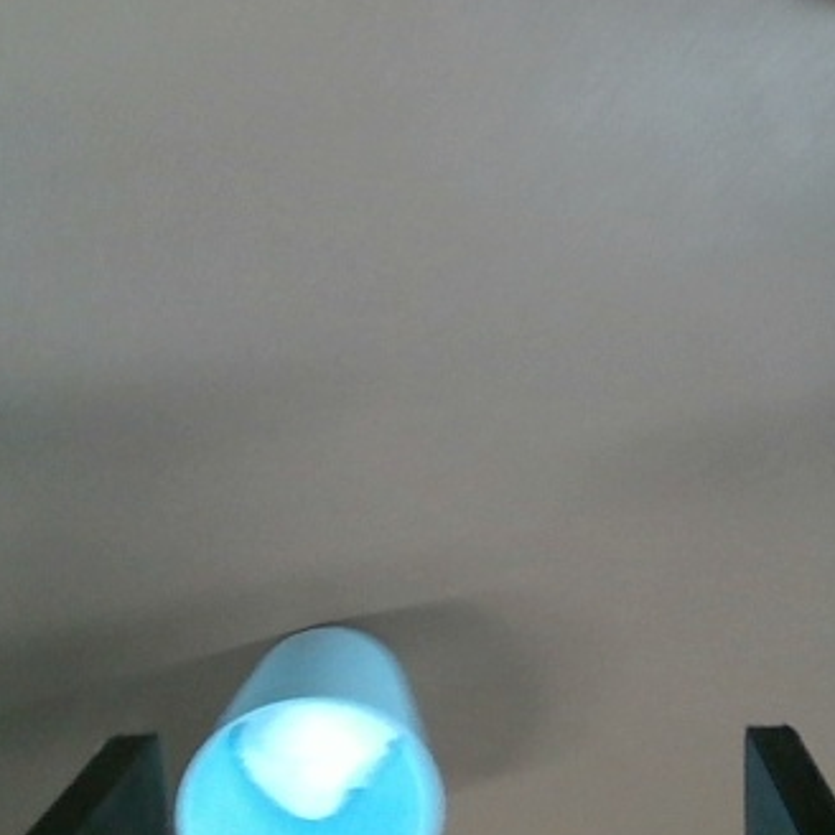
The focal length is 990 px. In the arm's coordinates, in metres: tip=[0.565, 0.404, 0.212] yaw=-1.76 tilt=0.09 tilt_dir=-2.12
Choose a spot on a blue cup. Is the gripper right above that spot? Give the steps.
Blue cup: at (311, 798)
Going straight down, the gripper lands at: (446, 463)
Offset right in the image ~ -0.052 m
Offset up in the image ~ -0.114 m
Image right, in the arm's axes = (cos(yaw), sin(yaw)) = (cos(-1.76), sin(-1.76)) = (-0.188, -0.982)
Image up, in the arm's axes = (-sin(yaw), cos(yaw)) = (0.982, -0.188)
Move = offset right * image right + offset up * image up = -0.052 * (-0.188, -0.982) + (-0.114) * (0.982, -0.188) = (-0.102, 0.072) m
New position = tip + move = (0.565, 0.404) + (-0.102, 0.072) = (0.463, 0.476) m
Distance to move = sqrt((-0.102)**2 + 0.072**2) = 0.125 m
Lined up (within 0.02 m)? 0.125 >= 0.02, so no
